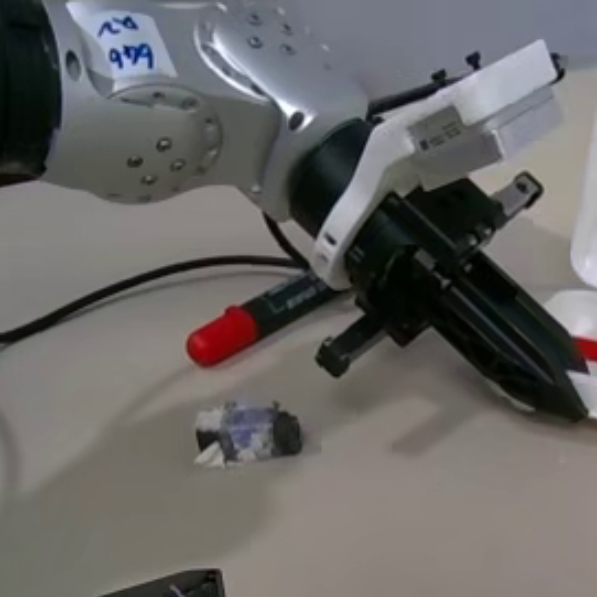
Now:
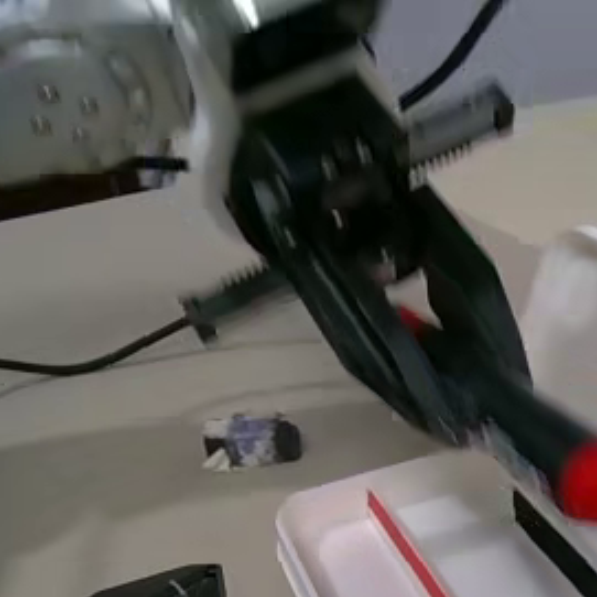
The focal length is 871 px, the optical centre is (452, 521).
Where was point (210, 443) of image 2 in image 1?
[203, 437]
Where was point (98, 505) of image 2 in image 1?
[82, 501]
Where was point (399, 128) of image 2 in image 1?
moved
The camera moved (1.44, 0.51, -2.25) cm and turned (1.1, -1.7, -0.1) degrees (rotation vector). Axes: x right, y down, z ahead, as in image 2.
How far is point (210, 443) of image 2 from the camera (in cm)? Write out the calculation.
Match in image 1: (203, 437)
Lens distortion: small
With the camera's turn undone = (203, 437) rotated by (-1.1, 1.7, 0.1) degrees = (231, 454)
Parallax in x = 231 − 210 = 21 px
Pixels from centre = 231 − 452 = -221 px
Depth = (focal length × move right − pixels from centre × move ahead) / parallax = (871 × 1.44 − (-221) × (-2.25)) / 21 = (1254.24 − 497.25) / 21 = 756.99 / 21 = 36.0 cm
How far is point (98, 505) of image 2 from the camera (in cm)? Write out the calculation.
Match in image 1: (82, 501)
Lens distortion: small
With the camera's turn undone = (82, 501) rotated by (-1.1, 1.7, 0.1) degrees = (112, 517)
Parallax in x = 112 − 98 = 14 px
Pixels from centre = 112 − 452 = -340 px
Depth = (focal length × move right − pixels from centre × move ahead) / parallax = (871 × 1.44 − (-340) × (-2.25)) / 14 = (1254.24 − 765) / 14 = 489.24 / 14 = 34.9 cm
